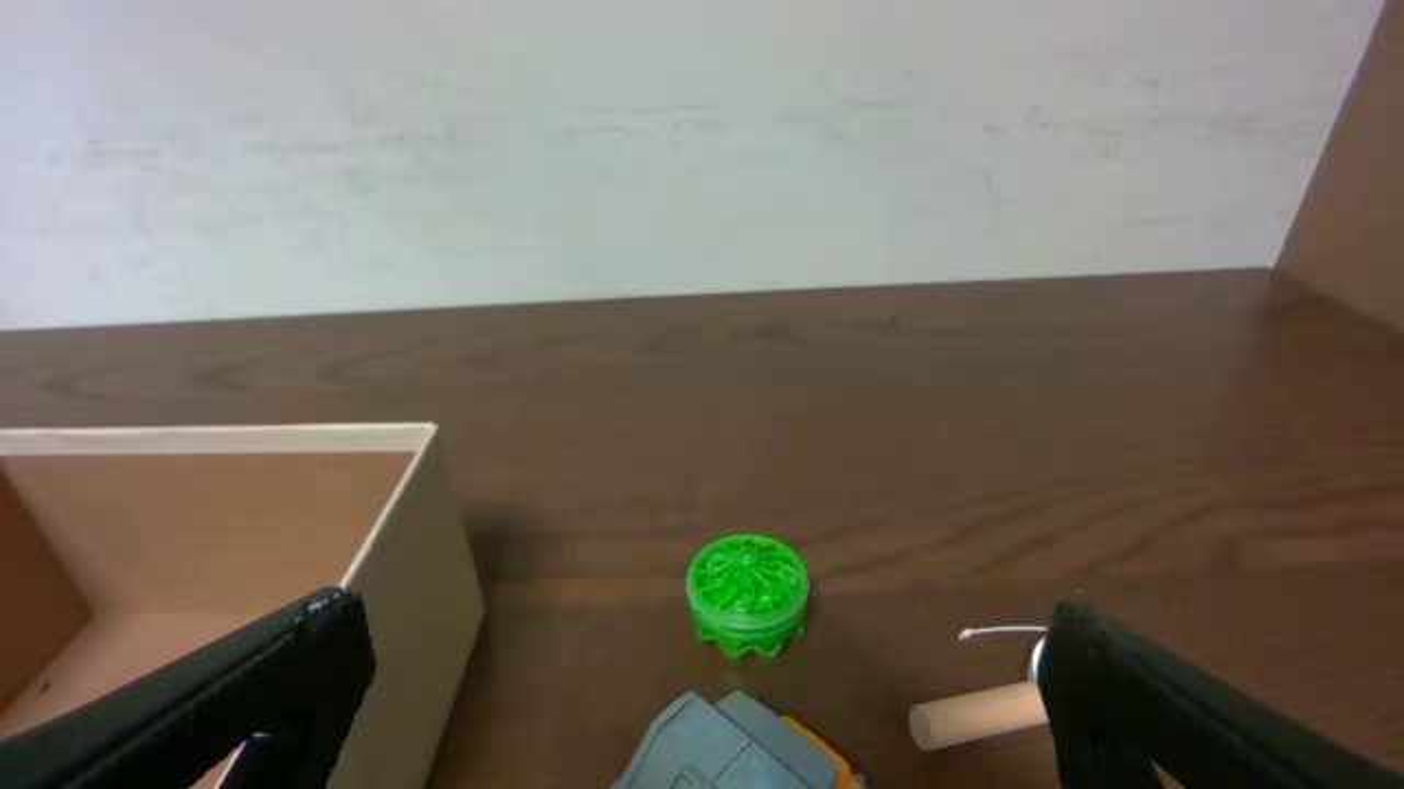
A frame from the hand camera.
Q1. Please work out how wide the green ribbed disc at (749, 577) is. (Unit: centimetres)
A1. About 4.9 cm across.

